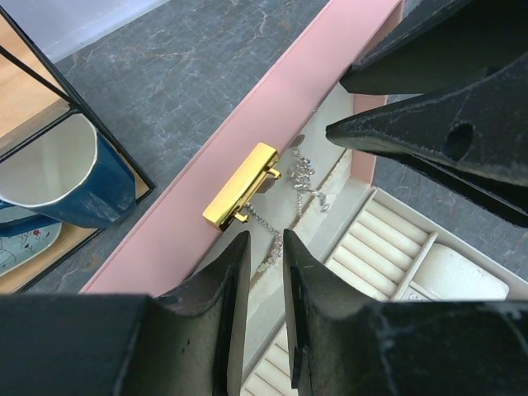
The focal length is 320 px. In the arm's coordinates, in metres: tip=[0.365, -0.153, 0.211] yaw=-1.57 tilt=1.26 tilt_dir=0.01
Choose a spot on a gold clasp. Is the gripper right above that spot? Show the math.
Gold clasp: at (241, 187)
Where the gripper would land: (269, 266)
Error right in the image ≈ -0.006 m
Error up in the image ≈ 0.005 m
Image right, in the arm's axes = (cos(yaw), sin(yaw)) = (cos(-1.57), sin(-1.57)) = (0.001, -1.000)
Image up, in the arm's axes = (-sin(yaw), cos(yaw)) = (1.000, 0.001)
Move = error right × image right + error up × image up = -0.006 × (0.001, -1.000) + 0.005 × (1.000, 0.001) = (0.005, 0.006) m
Goal = tip + move = (0.365, -0.153) + (0.005, 0.006) = (0.370, -0.147) m
Distance to move = √(0.005² + 0.006²) = 0.008 m
Lined up (within 0.02 m)? 0.008 < 0.02, so yes
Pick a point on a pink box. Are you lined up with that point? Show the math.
Pink box: at (158, 255)
Where the gripper would land: (269, 266)
Error right in the image ≈ -0.033 m
Error up in the image ≈ -0.016 m (measured in the arm's xy plane; from this camera angle, the point appears above the landing spot)
Image right, in the arm's axes = (cos(yaw), sin(yaw)) = (cos(-1.57), sin(-1.57)) = (0.001, -1.000)
Image up, in the arm's axes = (-sin(yaw), cos(yaw)) = (1.000, 0.001)
Move = error right × image right + error up × image up = -0.033 × (0.001, -1.000) + (-0.016) × (1.000, 0.001) = (-0.016, 0.033) m
Goal = tip + move = (0.365, -0.153) + (-0.016, 0.033) = (0.349, -0.120) m
Distance to move = √((-0.016)² + 0.033²) = 0.037 m
Lined up (within 0.02 m)? 0.037 ≥ 0.02, so no
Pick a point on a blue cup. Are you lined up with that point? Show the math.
Blue cup: at (68, 176)
Where the gripper would land: (269, 266)
Error right in the image ≈ -0.195 m
Error up in the image ≈ 0.098 m
Image right, in the arm's axes = (cos(yaw), sin(yaw)) = (cos(-1.57), sin(-1.57)) = (0.001, -1.000)
Image up, in the arm's axes = (-sin(yaw), cos(yaw)) = (1.000, 0.001)
Move = error right × image right + error up × image up = -0.195 × (0.001, -1.000) + 0.098 × (1.000, 0.001) = (0.098, 0.195) m
Goal = tip + move = (0.365, -0.153) + (0.098, 0.195) = (0.463, 0.042) m
Distance to move = √(0.098² + 0.195²) = 0.218 m
Lined up (within 0.02 m)? 0.218 ≥ 0.02, so no
